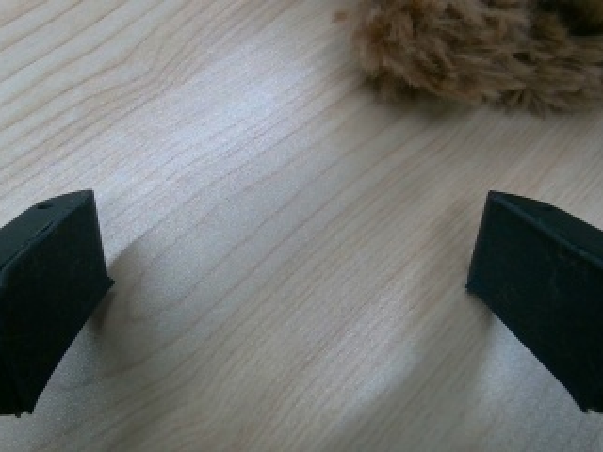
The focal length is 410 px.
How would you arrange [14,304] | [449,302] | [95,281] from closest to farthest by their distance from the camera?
[14,304]
[95,281]
[449,302]

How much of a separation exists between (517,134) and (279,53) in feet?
0.239

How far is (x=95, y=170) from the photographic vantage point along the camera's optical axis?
0.105 metres

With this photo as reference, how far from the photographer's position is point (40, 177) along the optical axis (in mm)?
103

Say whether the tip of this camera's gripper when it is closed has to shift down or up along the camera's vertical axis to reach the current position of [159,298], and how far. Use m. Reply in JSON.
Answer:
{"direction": "down", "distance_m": 0.022}

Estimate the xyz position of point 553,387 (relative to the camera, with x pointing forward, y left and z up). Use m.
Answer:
(0.096, -0.056, -0.036)

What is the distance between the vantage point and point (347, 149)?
0.376 feet

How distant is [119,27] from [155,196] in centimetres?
6.1

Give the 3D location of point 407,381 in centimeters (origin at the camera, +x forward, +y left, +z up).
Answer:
(9.4, -2.3, -3.5)

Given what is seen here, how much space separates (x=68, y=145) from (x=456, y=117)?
110 millimetres

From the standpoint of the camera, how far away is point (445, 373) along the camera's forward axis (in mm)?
95

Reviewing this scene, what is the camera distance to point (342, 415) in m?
0.089

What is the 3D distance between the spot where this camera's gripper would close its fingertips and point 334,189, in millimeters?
15

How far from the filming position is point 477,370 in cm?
9.6

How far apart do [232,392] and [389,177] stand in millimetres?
67

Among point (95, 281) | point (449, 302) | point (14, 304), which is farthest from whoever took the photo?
point (449, 302)

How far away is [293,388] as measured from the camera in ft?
0.296

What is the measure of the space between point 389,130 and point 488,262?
0.048 metres

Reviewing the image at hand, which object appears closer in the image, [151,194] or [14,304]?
[14,304]

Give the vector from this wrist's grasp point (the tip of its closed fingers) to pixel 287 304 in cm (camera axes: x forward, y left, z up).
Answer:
(-1.0, -0.2, -2.3)

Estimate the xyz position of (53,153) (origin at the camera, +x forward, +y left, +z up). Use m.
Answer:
(0.106, 0.068, 0.020)

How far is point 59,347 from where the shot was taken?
0.068 metres

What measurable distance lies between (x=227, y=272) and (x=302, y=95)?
0.057 m

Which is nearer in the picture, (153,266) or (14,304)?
(14,304)

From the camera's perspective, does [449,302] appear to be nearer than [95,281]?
No

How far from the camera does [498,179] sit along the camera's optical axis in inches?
4.55

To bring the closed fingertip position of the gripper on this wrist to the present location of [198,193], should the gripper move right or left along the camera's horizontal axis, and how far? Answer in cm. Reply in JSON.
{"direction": "left", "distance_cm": 2.1}
